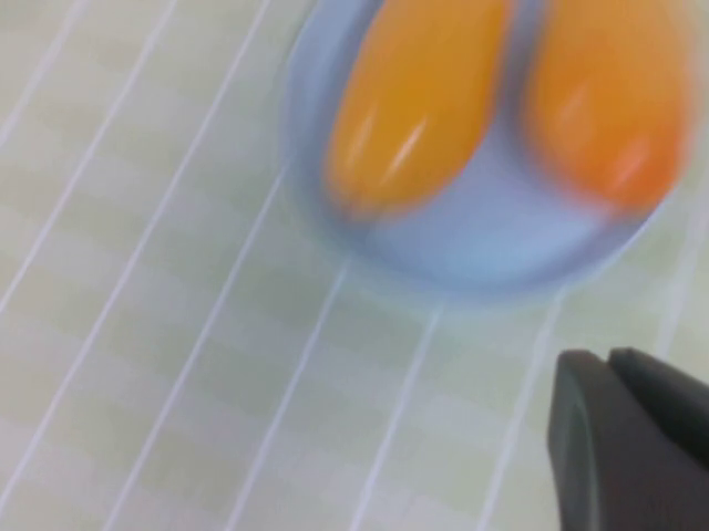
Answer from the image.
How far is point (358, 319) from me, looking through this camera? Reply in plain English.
The scene depth at point (358, 319) is 12.8 inches.
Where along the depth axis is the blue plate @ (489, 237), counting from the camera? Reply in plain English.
The range from the camera to the blue plate @ (489, 237) is 13.0 inches.
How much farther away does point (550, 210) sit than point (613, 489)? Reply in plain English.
The front-to-back separation from point (613, 489) back to point (550, 210) is 10.2 inches.
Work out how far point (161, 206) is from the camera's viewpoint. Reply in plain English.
Point (161, 206) is at a depth of 13.8 inches.
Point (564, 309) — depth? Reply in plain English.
Point (564, 309) lies at roughly 12.6 inches from the camera.
